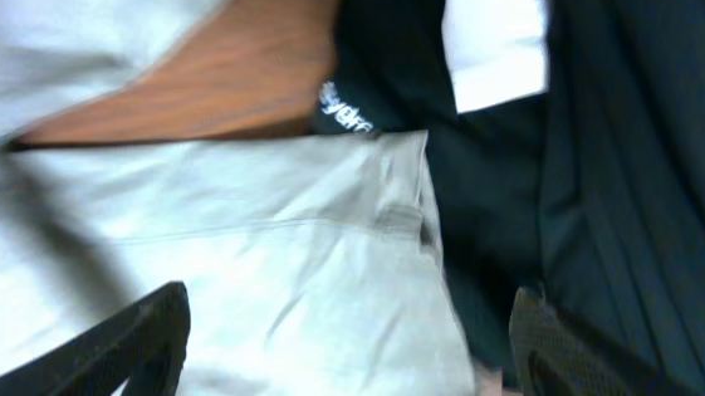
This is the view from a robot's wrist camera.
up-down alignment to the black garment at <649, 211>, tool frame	Down by 1.1 in
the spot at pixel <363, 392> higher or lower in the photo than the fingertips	Lower
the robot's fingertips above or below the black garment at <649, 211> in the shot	Below
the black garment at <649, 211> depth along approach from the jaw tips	3.8 in
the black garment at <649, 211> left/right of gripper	Right
